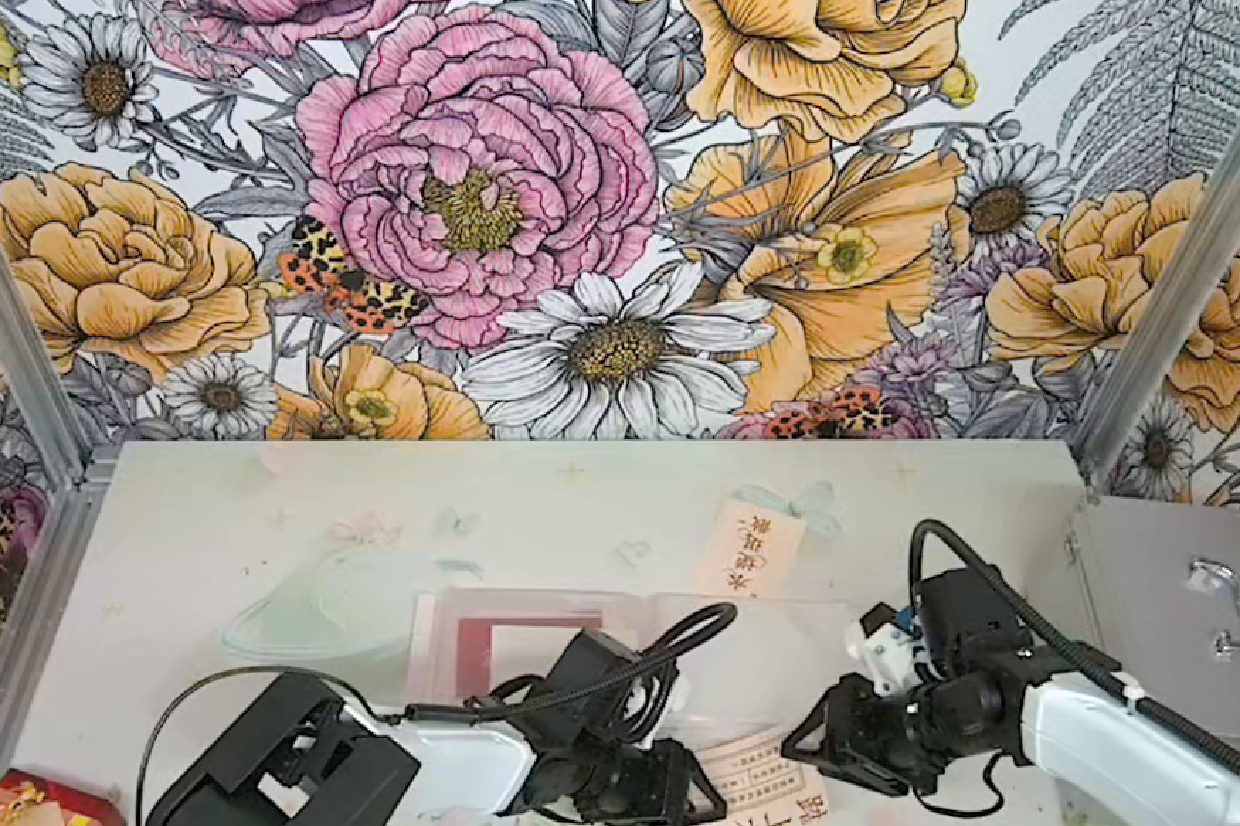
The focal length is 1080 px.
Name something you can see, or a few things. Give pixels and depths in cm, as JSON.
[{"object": "small pink card", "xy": [750, 550], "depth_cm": 115.5}]
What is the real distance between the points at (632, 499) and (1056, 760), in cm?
64.2
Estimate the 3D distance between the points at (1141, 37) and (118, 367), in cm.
104.7
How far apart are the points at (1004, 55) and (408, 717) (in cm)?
77.6
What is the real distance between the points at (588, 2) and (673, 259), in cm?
26.6
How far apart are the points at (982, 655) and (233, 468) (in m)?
0.864
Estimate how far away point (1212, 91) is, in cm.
95.9
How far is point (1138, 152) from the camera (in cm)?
100.2
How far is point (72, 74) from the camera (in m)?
0.936
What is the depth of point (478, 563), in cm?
114.6
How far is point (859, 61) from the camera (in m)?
0.936
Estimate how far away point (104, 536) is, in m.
1.177
